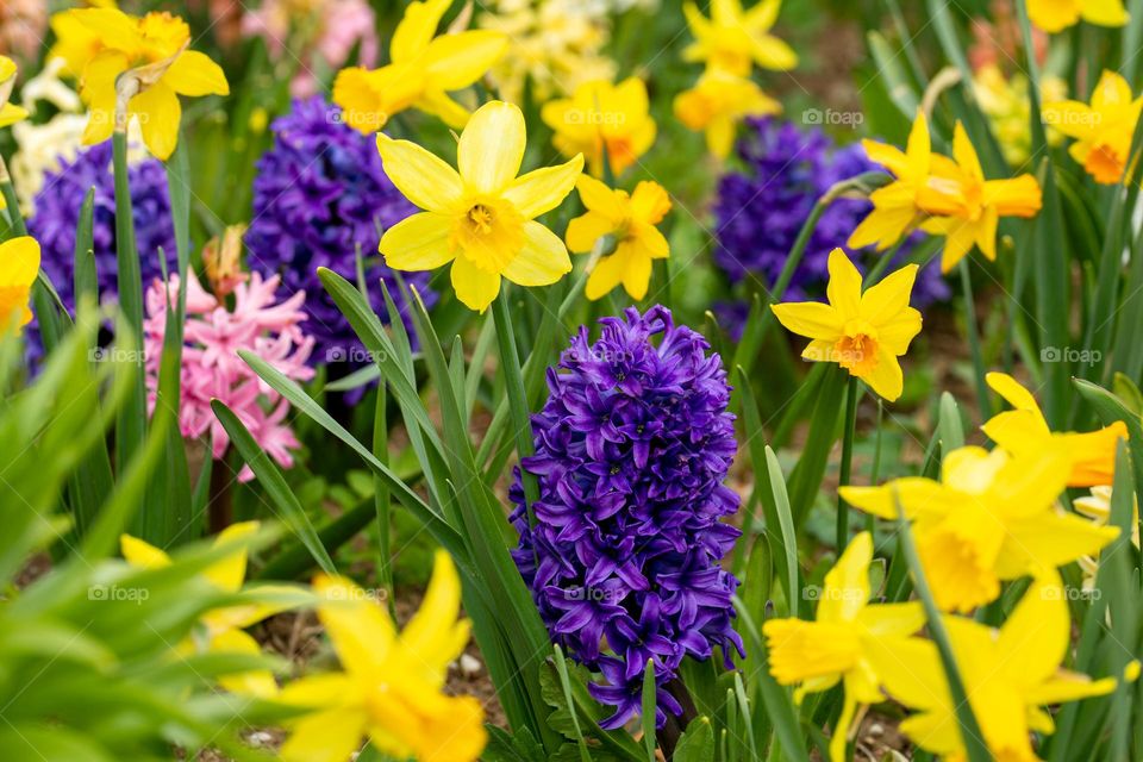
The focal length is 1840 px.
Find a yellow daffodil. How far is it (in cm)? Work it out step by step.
Location: (986, 520)
Endpoints: (841, 494), (1117, 530)
Span in pixels = sqrt((1117 - 841)^2 + (530 - 494)^2) = 278 px
Real span ≈ 8.0 cm
Distance = focal length * real span / span in pixels = 1840 * 8.0 / 278 = 52.9 cm
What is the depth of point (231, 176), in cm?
95.9
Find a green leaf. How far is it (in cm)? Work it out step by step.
Location: (273, 485)
Endpoints: (216, 400), (333, 573)
Span in pixels = sqrt((333 - 216)^2 + (573 - 400)^2) = 209 px
Real span ≈ 7.2 cm
Distance = focal length * real span / span in pixels = 1840 * 7.2 / 209 = 63.4 cm
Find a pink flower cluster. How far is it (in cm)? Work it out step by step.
Location: (226, 364)
Endpoints: (191, 274), (283, 467)
Span in pixels = sqrt((283 - 191)^2 + (467 - 274)^2) = 214 px
Real span ≈ 8.8 cm
Distance = focal length * real span / span in pixels = 1840 * 8.8 / 214 = 75.7 cm
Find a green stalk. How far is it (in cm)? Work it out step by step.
Location: (126, 304)
Endpoints: (123, 132), (137, 518)
Span in pixels = sqrt((137 - 123)^2 + (518 - 132)^2) = 386 px
Real span ≈ 14.7 cm
Distance = focal length * real span / span in pixels = 1840 * 14.7 / 386 = 70.1 cm
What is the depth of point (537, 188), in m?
0.631
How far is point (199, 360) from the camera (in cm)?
74.4
